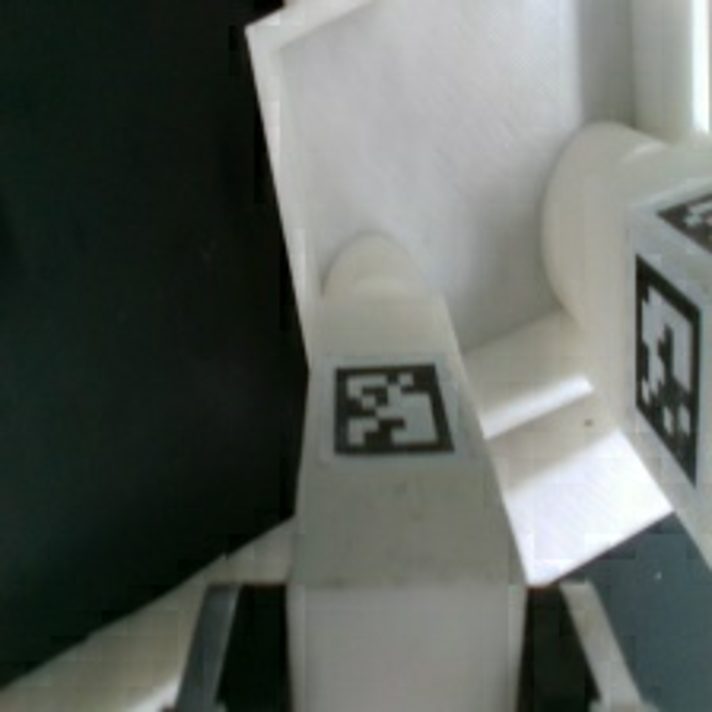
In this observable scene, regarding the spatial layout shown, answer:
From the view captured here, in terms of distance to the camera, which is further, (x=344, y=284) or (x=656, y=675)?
(x=656, y=675)

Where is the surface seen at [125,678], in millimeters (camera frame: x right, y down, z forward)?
(-69, 54, 148)

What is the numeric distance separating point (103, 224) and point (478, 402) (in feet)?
0.362

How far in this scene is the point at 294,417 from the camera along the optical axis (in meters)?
0.159

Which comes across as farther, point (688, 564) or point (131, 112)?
point (688, 564)

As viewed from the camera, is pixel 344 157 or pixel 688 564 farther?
pixel 688 564

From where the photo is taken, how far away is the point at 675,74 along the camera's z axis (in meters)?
0.127

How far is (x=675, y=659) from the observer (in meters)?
0.188

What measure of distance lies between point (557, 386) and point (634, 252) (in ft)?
0.108

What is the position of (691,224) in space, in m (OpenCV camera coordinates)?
(0.062, -0.013, 0.095)

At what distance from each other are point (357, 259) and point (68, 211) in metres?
0.082

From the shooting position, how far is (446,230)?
0.488 ft

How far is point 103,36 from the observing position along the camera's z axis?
0.134m

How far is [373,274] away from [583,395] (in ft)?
0.200

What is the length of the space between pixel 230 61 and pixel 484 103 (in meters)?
0.071

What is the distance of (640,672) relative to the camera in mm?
188

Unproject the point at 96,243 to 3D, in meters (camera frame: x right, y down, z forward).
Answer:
(-0.076, -0.017, 0.145)

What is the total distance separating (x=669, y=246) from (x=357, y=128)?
0.259 ft

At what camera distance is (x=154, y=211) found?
0.144 m

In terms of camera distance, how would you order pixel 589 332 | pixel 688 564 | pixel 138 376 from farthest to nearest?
pixel 688 564, pixel 138 376, pixel 589 332

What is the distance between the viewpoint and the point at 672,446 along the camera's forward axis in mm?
99

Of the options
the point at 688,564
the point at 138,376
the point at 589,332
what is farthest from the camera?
the point at 688,564

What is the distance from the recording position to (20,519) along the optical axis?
16.1cm
